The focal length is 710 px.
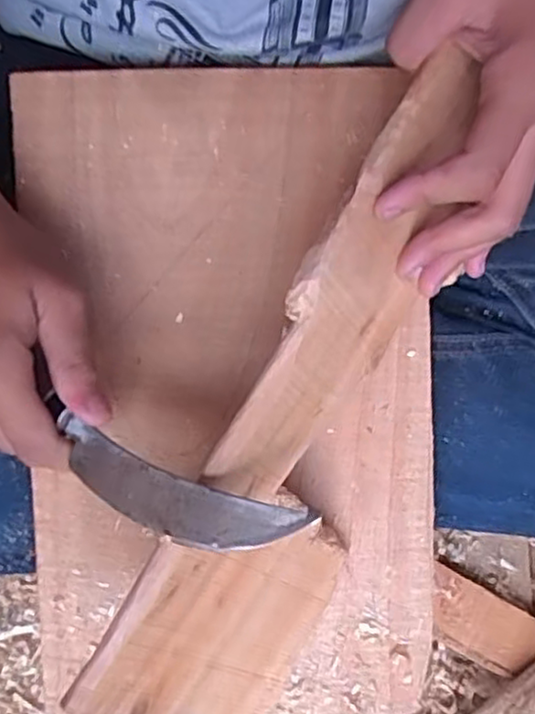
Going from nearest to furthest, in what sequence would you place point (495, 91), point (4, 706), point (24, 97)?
point (495, 91) < point (24, 97) < point (4, 706)

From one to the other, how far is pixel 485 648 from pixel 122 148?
39.9 centimetres

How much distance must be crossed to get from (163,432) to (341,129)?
17.4cm

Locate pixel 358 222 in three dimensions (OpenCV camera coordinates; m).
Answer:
(0.036, -0.053, 0.285)

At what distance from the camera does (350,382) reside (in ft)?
1.03

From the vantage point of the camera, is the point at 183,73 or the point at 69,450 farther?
the point at 183,73

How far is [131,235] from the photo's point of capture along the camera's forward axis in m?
0.35

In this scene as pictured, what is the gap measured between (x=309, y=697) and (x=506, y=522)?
0.466 ft

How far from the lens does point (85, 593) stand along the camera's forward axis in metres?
0.35

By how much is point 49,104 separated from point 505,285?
0.793 ft

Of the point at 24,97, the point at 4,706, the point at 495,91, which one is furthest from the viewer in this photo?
the point at 4,706

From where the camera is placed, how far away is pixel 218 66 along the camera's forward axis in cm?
35.7

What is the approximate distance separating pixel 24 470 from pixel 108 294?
0.338 feet

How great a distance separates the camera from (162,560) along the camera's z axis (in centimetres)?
26.2

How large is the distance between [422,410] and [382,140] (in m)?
0.14

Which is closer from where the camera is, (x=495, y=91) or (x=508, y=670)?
(x=495, y=91)

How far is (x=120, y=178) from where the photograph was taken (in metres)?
0.35

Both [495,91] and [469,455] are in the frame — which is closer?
[495,91]

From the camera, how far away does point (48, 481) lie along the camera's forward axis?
1.146 ft

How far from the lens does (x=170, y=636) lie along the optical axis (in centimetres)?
27.4

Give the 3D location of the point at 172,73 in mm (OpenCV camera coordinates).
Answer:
(-46, -137, 352)

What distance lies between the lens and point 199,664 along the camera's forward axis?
0.29 metres

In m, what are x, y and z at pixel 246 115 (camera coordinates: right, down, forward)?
(-0.010, -0.118, 0.354)
